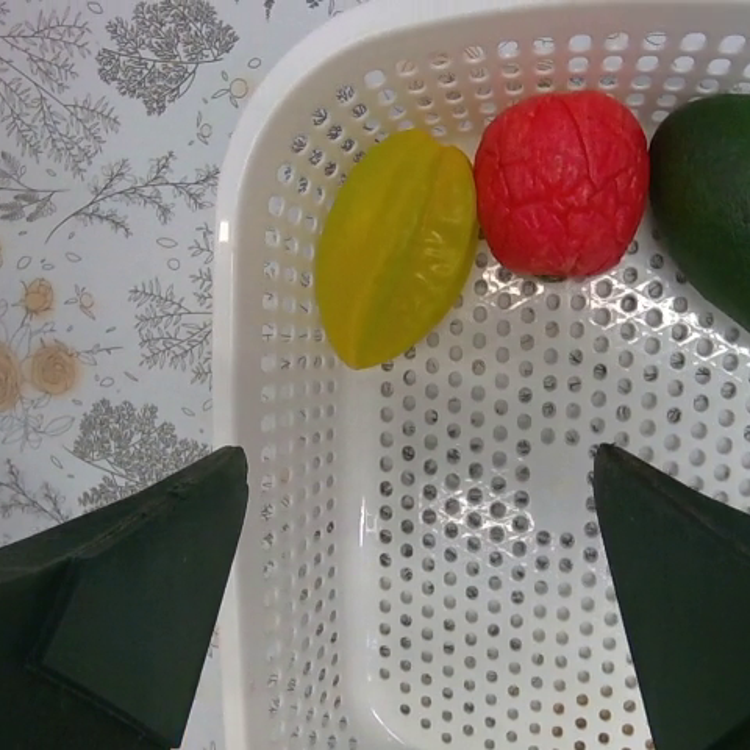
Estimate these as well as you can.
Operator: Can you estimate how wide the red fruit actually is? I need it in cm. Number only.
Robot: 6.0
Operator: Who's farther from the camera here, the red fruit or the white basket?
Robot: white basket
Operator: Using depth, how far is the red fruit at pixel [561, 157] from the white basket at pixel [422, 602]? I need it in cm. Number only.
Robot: 20.8
